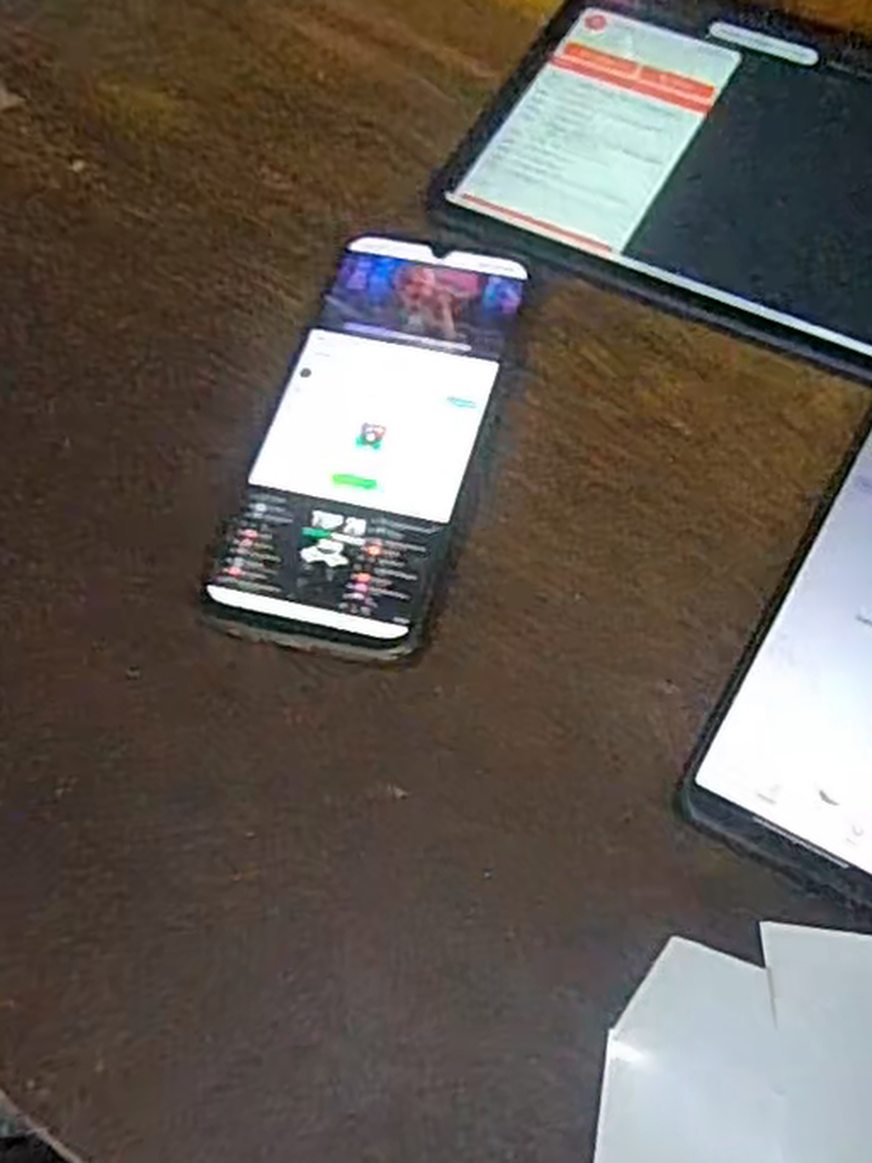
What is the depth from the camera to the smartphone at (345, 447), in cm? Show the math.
Edges: (417, 240), (302, 648)
Actual size across the view ≈ 15.0 cm
Apparent size = √((417 − 302)² + (648 − 240)²) = 424 px
Focal length ≈ 1070 px
Distance = focal length × actual size / apparent size = 1070 × 15.0 / 424 = 37.9 cm
